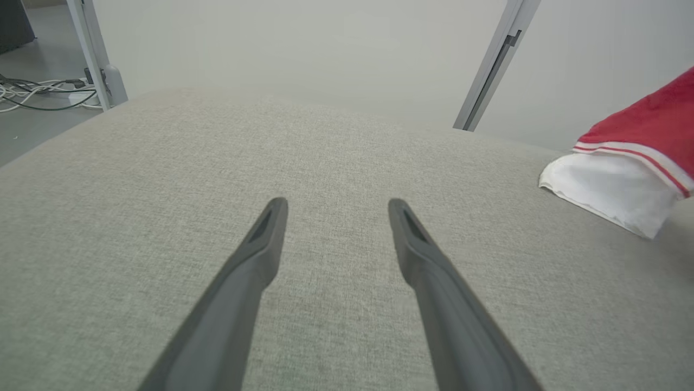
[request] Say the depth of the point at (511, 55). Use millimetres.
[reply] Looks like 601 millimetres.
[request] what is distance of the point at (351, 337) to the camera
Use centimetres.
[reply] It's roughly 14.6 centimetres from the lens.
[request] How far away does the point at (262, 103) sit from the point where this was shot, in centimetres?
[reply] 37.0 centimetres from the camera.
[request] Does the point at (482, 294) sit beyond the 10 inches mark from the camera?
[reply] no
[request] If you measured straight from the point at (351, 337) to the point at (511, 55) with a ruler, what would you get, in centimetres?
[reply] approx 71.0 centimetres
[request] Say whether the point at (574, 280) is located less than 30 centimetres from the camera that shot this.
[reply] yes
